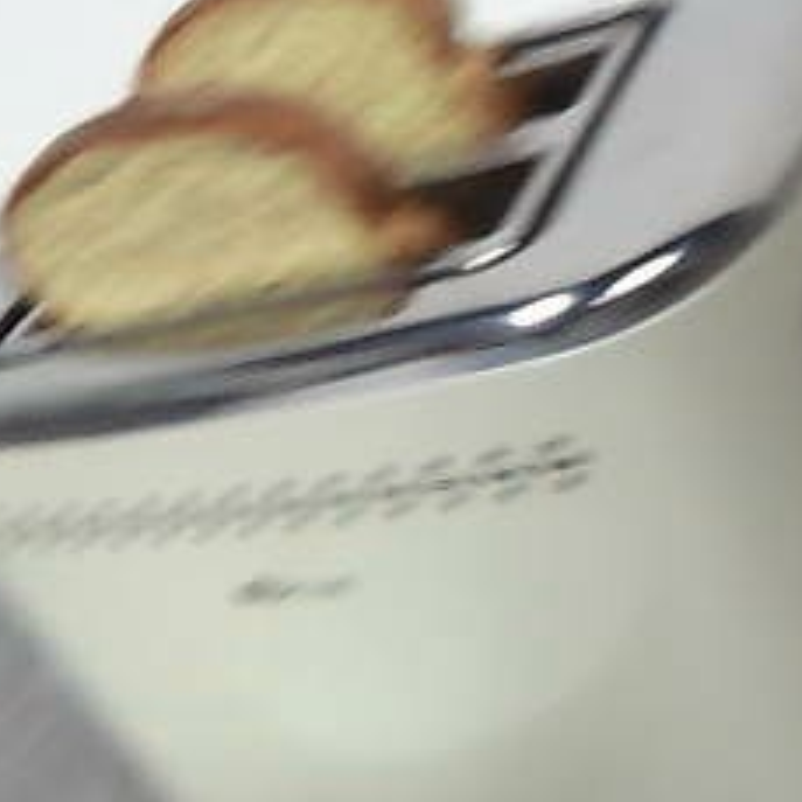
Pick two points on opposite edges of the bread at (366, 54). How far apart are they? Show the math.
Real span ≈ 8.4 cm
Opposite edges: (195, 0), (515, 101)
Span in pixels = √((515 − 195)² + (101 − 0)²) = 336 px
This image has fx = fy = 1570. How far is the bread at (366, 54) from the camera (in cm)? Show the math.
Distance from the camera = focal length × real span / span in pixels = 1570 × 8.4 / 336 = 39.2 cm
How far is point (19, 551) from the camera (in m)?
0.400
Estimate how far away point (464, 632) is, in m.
0.355
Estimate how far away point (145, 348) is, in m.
0.353
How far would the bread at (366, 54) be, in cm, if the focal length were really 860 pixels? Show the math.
Distance from the camera = focal length × real span / span in pixels = 860 × 8.4 / 336 = 21.5 cm
